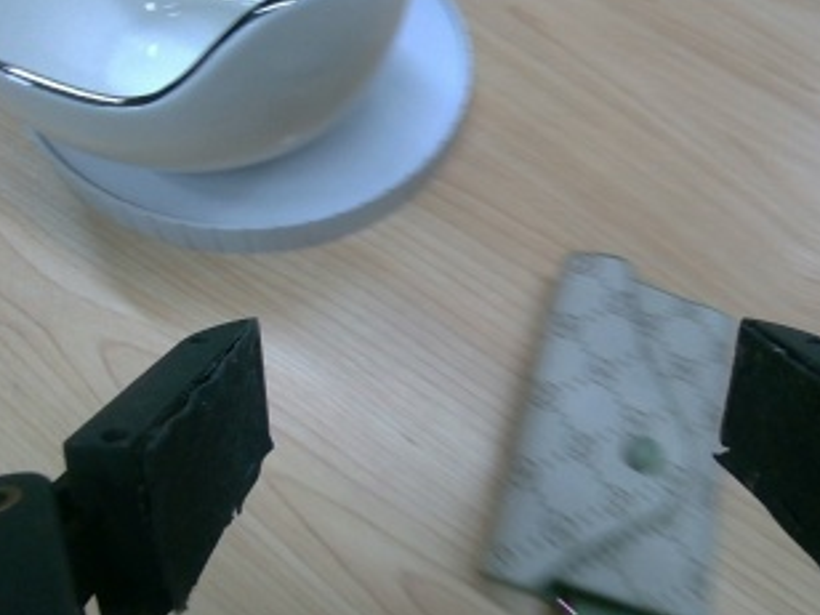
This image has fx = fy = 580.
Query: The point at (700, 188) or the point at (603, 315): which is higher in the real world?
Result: The point at (603, 315).
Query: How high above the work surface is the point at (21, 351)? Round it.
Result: Approx. 0cm.
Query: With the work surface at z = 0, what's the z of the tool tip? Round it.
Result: Approx. 8cm.
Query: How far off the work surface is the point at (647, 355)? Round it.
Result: Approx. 2cm.
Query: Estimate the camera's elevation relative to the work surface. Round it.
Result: Approx. 18cm.
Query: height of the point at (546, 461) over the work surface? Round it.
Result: Approx. 2cm.
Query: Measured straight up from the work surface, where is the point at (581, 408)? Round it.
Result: Approx. 2cm.
